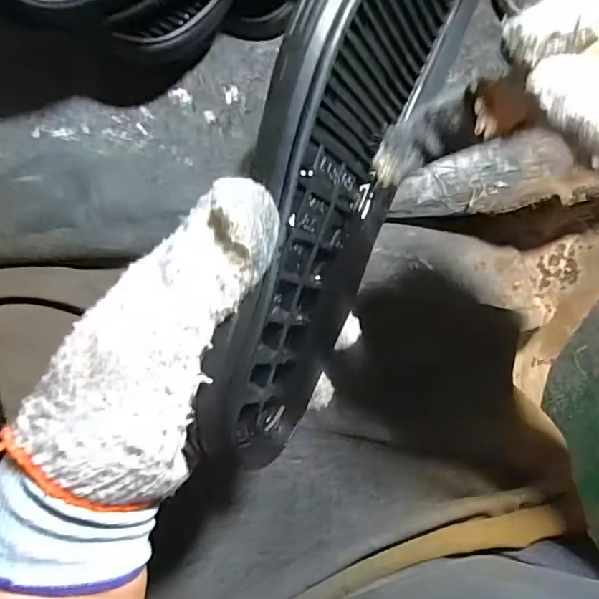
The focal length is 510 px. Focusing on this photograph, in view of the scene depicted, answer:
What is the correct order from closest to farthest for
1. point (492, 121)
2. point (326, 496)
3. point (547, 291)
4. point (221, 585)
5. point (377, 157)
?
point (492, 121) → point (377, 157) → point (221, 585) → point (326, 496) → point (547, 291)

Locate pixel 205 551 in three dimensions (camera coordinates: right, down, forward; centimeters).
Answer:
(-7.0, 19.4, 38.4)

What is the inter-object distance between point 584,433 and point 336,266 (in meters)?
0.859

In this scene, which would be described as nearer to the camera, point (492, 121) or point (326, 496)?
point (492, 121)

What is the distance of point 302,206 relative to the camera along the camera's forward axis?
21.8 centimetres

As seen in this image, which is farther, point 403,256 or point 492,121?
point 403,256

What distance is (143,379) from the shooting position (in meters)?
0.174

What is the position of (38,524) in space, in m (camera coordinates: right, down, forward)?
(-0.091, 0.081, 0.188)

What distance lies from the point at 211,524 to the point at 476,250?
341mm

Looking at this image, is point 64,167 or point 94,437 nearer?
point 94,437

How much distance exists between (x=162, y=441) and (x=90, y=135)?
32.1 cm

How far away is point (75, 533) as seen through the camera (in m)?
0.194

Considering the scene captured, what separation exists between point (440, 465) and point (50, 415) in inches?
12.26

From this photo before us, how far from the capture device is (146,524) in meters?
0.222

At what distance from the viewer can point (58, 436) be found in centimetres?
17.9

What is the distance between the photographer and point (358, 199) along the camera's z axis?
252 millimetres

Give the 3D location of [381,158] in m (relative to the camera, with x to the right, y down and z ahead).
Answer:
(0.042, -0.067, 0.253)

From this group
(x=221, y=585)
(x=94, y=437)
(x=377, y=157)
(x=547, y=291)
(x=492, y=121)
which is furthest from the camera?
(x=547, y=291)

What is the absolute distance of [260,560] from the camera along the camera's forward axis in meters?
0.387

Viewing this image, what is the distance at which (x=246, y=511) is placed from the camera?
0.407m

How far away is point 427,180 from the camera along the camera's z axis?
0.421 metres

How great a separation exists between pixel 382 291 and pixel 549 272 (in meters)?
0.232

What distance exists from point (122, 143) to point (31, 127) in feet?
0.224
